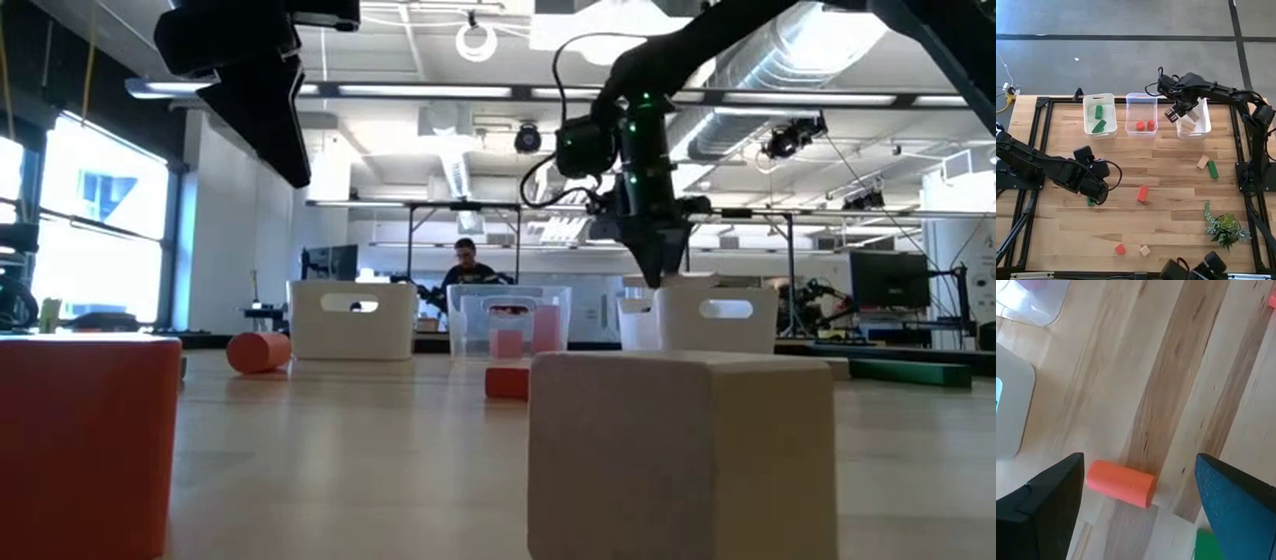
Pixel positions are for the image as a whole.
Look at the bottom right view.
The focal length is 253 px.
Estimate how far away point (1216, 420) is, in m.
0.227
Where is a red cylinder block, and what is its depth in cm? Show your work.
Pixel: (1119, 484)
Edge pixels: (1115, 498), (1125, 467)
Size in pixels = √((1125 - 1115)² + (498 - 467)²) = 33 px
Physical size ≈ 3.0 cm
Depth = focal length × physical size / size in pixels = 253 × 3.0 / 33 = 23.0 cm
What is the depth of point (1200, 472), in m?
0.102
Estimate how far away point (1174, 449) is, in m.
0.237
